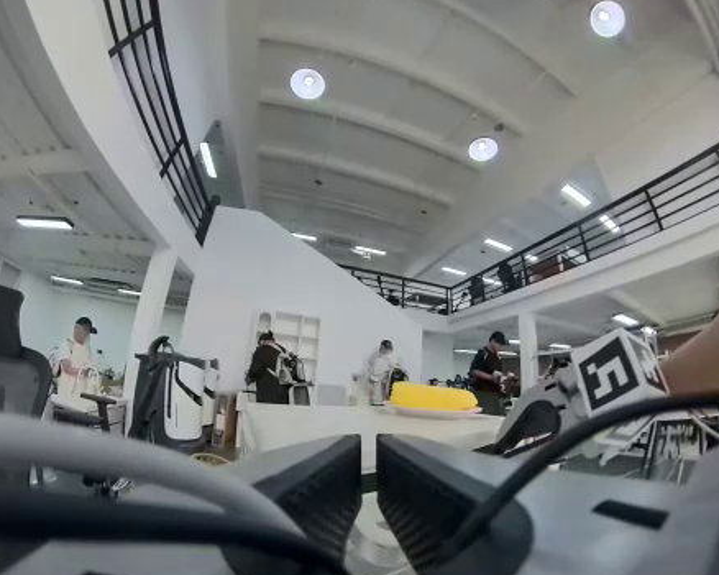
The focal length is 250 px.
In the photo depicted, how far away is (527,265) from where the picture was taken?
5028 mm

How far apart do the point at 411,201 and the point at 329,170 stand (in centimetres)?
260.5

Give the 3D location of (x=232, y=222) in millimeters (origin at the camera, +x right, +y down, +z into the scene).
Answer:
(-2265, -1185, 4113)

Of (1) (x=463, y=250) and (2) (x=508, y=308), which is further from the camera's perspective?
(1) (x=463, y=250)

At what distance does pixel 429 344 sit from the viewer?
24.208 ft

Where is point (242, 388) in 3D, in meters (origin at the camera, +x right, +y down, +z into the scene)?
(-1.724, 1.452, 3.230)

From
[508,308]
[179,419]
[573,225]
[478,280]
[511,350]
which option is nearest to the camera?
[179,419]

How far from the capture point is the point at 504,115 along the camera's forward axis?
426.8 cm

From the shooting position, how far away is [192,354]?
3.241 m

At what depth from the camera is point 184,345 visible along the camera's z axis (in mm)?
3259

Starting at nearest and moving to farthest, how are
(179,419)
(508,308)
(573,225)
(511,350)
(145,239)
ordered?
(179,419) → (145,239) → (573,225) → (508,308) → (511,350)

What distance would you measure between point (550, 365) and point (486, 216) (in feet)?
12.997

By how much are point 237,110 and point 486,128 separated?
17.276 ft

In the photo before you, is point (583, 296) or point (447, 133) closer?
point (583, 296)

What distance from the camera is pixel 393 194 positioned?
7164 mm

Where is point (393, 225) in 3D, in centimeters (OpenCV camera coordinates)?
(116.1, -215.5, 846.2)

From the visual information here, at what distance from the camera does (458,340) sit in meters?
7.807

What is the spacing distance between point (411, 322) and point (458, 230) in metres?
3.923

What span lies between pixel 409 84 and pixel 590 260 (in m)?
4.735

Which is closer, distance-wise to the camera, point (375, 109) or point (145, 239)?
point (145, 239)

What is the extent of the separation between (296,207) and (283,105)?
135.84 inches

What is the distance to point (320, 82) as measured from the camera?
328.5 cm

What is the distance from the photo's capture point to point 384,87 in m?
4.392
